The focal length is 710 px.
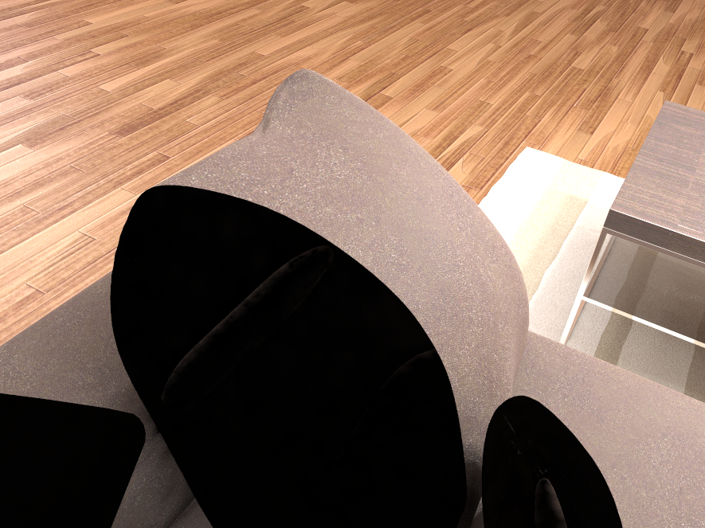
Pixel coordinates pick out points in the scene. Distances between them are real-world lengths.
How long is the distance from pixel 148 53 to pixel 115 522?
10.5 feet

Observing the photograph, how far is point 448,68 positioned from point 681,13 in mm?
2507

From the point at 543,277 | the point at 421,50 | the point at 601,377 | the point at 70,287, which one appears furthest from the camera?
the point at 421,50

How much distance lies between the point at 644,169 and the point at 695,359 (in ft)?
2.14

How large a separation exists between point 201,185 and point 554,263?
187 centimetres

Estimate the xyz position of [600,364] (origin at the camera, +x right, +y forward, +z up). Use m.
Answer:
(0.47, 1.33, -0.19)

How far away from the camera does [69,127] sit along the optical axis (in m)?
2.96

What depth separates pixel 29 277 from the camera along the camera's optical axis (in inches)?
86.3

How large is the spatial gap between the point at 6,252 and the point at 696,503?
2066 mm

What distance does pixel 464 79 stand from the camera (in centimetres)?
381

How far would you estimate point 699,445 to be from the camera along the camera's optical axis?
1172 millimetres

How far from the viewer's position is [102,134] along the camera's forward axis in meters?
2.94

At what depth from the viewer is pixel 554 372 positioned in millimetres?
1282

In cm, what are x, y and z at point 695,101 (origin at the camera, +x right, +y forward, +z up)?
(192, 390, 91)

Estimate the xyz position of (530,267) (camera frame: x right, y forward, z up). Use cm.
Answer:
(63, 249, -1)

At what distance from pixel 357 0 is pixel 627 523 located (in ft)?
14.1

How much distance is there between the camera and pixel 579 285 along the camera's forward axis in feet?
7.98

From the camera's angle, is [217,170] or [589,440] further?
[589,440]

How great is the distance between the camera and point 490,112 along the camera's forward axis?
3503 mm

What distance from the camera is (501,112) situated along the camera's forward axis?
11.5ft

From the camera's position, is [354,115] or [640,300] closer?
[354,115]

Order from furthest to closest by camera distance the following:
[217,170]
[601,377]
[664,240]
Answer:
[664,240], [601,377], [217,170]
